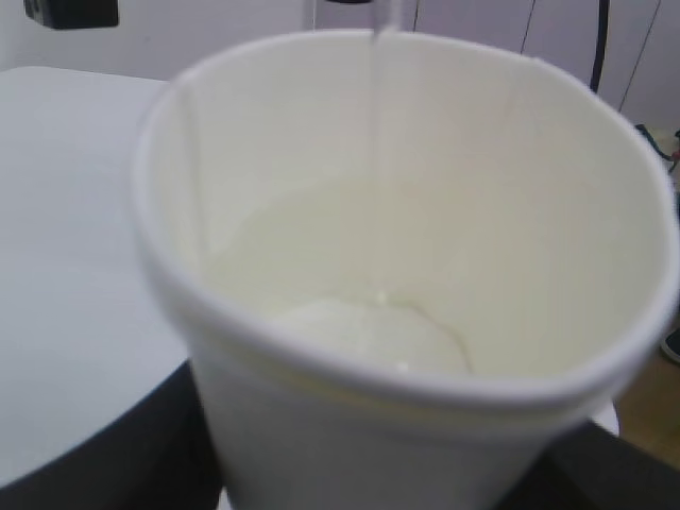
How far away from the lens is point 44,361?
0.25 metres

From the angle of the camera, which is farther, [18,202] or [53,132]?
[53,132]

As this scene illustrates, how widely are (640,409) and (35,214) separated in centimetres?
119.4

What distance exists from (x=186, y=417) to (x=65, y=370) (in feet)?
0.66

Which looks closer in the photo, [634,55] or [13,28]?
[13,28]

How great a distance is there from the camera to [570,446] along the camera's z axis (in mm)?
75

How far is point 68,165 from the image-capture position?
1.375 ft

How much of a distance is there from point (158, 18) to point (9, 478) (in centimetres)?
70.3

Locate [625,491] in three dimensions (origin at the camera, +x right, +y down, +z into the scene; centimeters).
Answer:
(3.4, 3.1, 6.3)

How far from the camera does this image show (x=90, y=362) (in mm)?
257

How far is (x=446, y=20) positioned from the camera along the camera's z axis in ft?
5.44

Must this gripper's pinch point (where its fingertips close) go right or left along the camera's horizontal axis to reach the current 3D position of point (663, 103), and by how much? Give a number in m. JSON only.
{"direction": "right", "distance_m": 1.098}

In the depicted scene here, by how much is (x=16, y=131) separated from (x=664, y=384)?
1306 mm

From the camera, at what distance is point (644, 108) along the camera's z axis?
1815 mm

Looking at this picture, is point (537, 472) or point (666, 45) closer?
point (537, 472)

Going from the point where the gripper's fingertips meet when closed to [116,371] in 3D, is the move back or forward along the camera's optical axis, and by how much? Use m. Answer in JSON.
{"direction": "forward", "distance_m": 0.133}

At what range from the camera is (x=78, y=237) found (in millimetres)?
342

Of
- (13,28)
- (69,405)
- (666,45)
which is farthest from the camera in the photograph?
(666,45)

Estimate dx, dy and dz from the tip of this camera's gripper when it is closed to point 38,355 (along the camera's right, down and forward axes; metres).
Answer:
(-0.148, 0.025, 0.136)

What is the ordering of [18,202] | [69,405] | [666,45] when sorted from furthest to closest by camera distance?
[666,45] → [18,202] → [69,405]

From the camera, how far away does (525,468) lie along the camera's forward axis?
7.6cm

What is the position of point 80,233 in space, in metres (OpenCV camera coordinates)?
(-0.170, -0.003, 0.346)

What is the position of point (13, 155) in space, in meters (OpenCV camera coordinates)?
(-0.263, -0.066, 0.425)

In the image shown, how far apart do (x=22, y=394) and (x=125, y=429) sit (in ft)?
0.63

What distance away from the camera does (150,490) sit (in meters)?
0.07

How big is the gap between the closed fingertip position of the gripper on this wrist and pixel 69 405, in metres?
0.17
